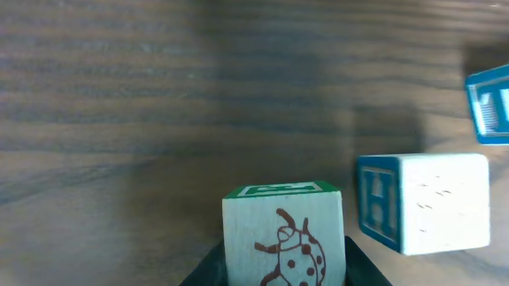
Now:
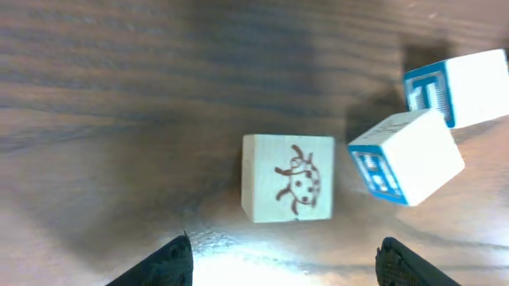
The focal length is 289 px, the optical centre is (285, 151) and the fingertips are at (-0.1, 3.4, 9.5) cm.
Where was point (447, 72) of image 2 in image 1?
out of view
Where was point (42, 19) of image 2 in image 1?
[48, 49]
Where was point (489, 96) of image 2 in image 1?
out of view
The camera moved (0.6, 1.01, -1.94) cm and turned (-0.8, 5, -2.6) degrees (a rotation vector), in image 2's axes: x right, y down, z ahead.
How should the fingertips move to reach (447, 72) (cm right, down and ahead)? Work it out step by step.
Match in image 1: out of view, so can't triangulate
Depth ≈ 12.1 cm
Right of the camera = (x - centre x) · depth / focal length = (447 - 285) · 12.1 / 289 = 6.8 cm
Down from the camera = (y - centre y) · depth / focal length = (72 - 151) · 12.1 / 289 = -3.3 cm
Offset = (right, down, depth) - fingertips = (6.8, -3.3, 12.1) - (-0.1, 3.4, 9.5) = (6.9, -6.7, 2.6) cm
Between the fingers? no
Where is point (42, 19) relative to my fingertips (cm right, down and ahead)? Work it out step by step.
Match in image 1: (48, 49)
Lens distortion: small
Corrected for the turn = (48, 49) rotated by (0.8, -5, 2.6) degrees = (7, 24)
Disparity in x = 7 - 42 = -35 px
Pixels from centre = 7 - 285 = -278 px
Depth = (focal length · move right - pixels from centre · move ahead) / disparity = (289 · 0.6 - (-278) · (-1.94)) / (-35) = (173.4 - 539.32) / (-35) = -365.92 / (-35) = 10.5 cm
Right of the camera ≈ -9.0 cm
Down from the camera ≈ -4.8 cm
Offset = (right, down, depth) - fingertips = (-9.0, -4.8, 10.5) - (-0.1, 3.4, 9.5) = (-8.9, -8.2, 1.0) cm
Between the fingers? no
